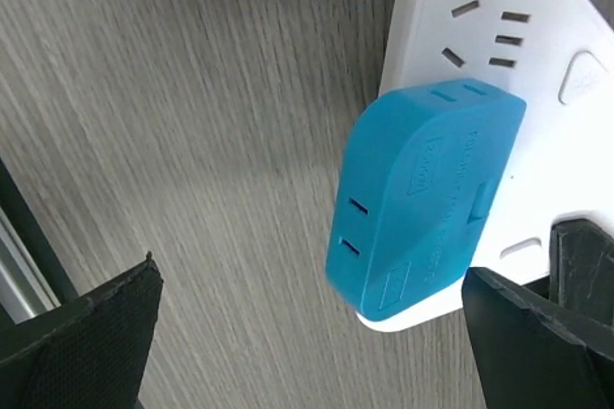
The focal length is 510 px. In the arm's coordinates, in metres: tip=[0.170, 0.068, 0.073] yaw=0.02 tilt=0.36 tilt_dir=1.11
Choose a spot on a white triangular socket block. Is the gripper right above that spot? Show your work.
White triangular socket block: pixel (489, 11)
Spot straight below the gripper: (287, 172)
Offset right in the picture ≈ 0.047 m
Offset up in the picture ≈ 0.070 m
Picture right, in the arm's axes = (cos(yaw), sin(yaw)) = (cos(0.02), sin(0.02)) = (1.000, 0.020)
Picture up, in the arm's axes = (-sin(yaw), cos(yaw)) = (-0.020, 1.000)
Move = offset right · picture right + offset up · picture up = 0.047 · (1.000, 0.020) + 0.070 · (-0.020, 1.000) = (0.046, 0.071) m
Goal = tip + move = (0.170, 0.068) + (0.046, 0.071) = (0.216, 0.139) m
Length of the move = √(0.046² + 0.071²) = 0.085 m
Lined up (within 0.02 m)? 0.085 ≥ 0.02, so no
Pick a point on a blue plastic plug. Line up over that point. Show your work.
Blue plastic plug: pixel (428, 150)
Spot straight below the gripper: (287, 172)
Offset right in the picture ≈ 0.024 m
Offset up in the picture ≈ 0.045 m
Picture right, in the arm's axes = (cos(yaw), sin(yaw)) = (cos(0.02), sin(0.02)) = (1.000, 0.020)
Picture up, in the arm's axes = (-sin(yaw), cos(yaw)) = (-0.020, 1.000)
Move = offset right · picture right + offset up · picture up = 0.024 · (1.000, 0.020) + 0.045 · (-0.020, 1.000) = (0.023, 0.045) m
Goal = tip + move = (0.170, 0.068) + (0.023, 0.045) = (0.193, 0.113) m
Length of the move = √(0.023² + 0.045²) = 0.051 m
Lined up before moving (within 0.02 m)? 0.051 ≥ 0.02, so no
